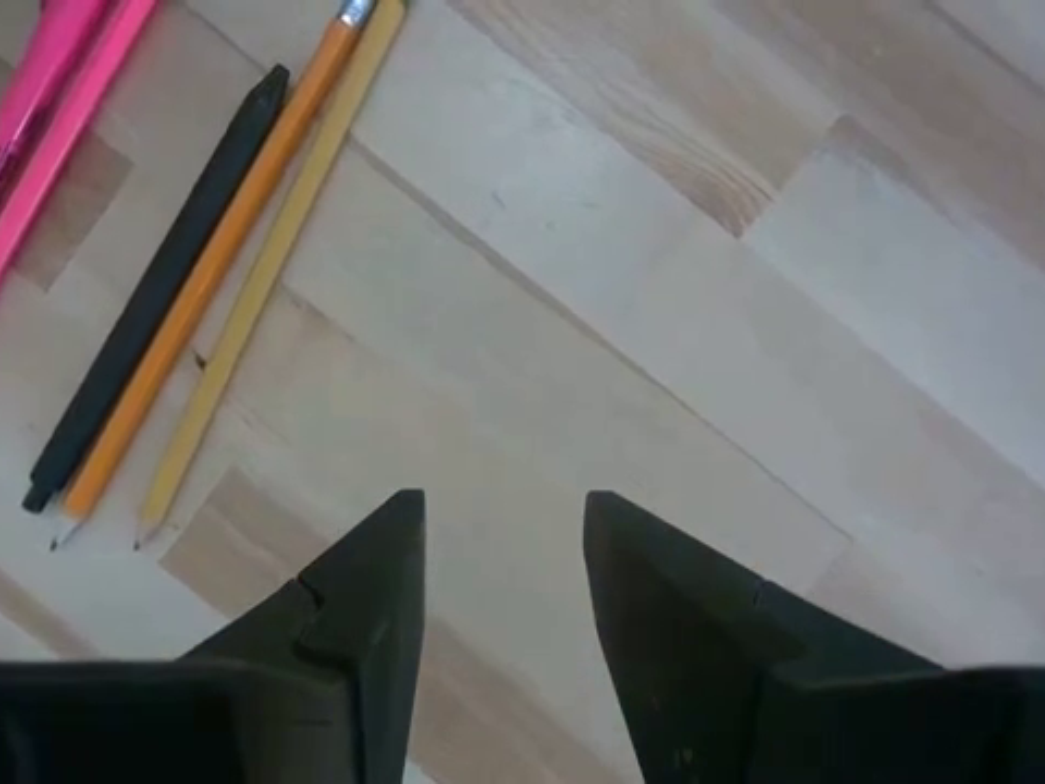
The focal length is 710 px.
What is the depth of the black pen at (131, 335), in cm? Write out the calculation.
Real size ≈ 14.6 cm
Endpoints: (32, 510), (284, 67)
Size in the image = √((284 - 32)² + (510 - 67)²) = 510 px
Depth = focal length × real size / size in the image = 710 × 14.6 / 510 = 20.3 cm
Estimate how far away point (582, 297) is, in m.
0.198
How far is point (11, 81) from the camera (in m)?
0.198
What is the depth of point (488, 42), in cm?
19.3
